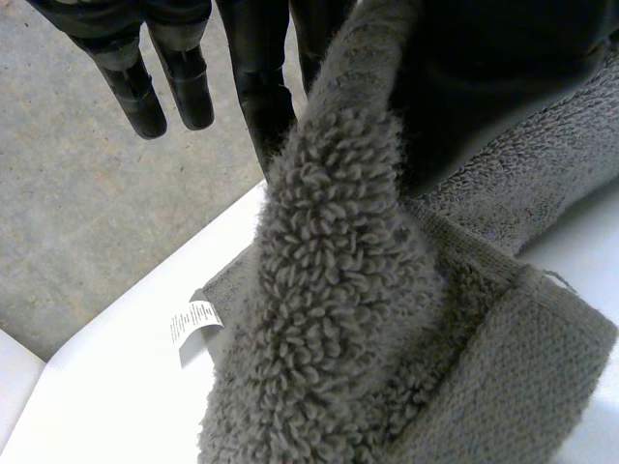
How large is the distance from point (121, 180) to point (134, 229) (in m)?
0.08

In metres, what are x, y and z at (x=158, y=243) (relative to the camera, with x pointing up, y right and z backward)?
(-0.013, -0.256, -0.637)

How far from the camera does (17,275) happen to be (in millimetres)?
565

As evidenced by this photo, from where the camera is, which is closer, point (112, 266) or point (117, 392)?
point (117, 392)

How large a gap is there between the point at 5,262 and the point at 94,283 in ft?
0.40

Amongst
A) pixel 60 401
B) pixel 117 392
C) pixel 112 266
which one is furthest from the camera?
pixel 112 266

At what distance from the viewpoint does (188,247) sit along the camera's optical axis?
2.010 feet

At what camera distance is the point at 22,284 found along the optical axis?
1.866 ft

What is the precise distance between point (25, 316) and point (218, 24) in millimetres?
552

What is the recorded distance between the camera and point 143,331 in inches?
16.80

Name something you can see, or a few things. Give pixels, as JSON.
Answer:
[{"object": "white label", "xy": [192, 322]}, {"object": "towel", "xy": [339, 320]}]

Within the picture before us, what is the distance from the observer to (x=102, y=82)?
1.860ft

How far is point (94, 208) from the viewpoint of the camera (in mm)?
590

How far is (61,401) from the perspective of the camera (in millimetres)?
408

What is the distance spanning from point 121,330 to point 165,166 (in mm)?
274

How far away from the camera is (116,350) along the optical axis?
0.43 m

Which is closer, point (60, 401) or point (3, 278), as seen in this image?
point (60, 401)

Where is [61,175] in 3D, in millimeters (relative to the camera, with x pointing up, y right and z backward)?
(90, -374, -566)
